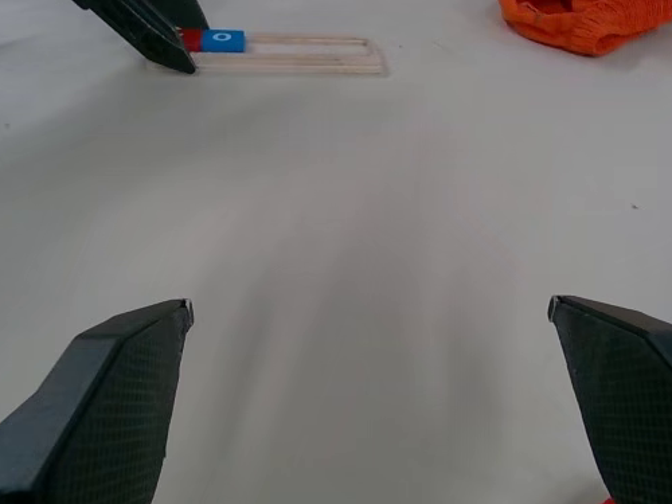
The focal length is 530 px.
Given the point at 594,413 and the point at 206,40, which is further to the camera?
the point at 206,40

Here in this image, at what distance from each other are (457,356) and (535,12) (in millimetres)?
369

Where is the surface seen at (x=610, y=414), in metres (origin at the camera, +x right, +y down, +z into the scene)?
(0.043, 0.025, 0.080)

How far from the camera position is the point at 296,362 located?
20.1 cm

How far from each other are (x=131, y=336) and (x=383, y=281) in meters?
0.167

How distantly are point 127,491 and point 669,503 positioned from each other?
72 millimetres

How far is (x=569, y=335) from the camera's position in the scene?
9.6 centimetres

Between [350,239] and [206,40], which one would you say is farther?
[206,40]

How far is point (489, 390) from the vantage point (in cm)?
19.0

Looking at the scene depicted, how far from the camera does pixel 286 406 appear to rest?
18.6cm

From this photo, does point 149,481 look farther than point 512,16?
No

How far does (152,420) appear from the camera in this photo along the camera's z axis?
0.081 m

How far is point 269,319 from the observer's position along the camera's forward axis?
21.7 centimetres

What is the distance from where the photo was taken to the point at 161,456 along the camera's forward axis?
8.5 cm

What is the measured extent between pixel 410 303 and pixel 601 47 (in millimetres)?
339

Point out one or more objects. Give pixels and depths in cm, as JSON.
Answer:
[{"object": "tray", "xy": [296, 57], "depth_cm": 40.5}]

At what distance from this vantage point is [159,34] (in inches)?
14.03

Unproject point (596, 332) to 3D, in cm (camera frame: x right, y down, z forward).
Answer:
(4.3, 1.3, 8.6)
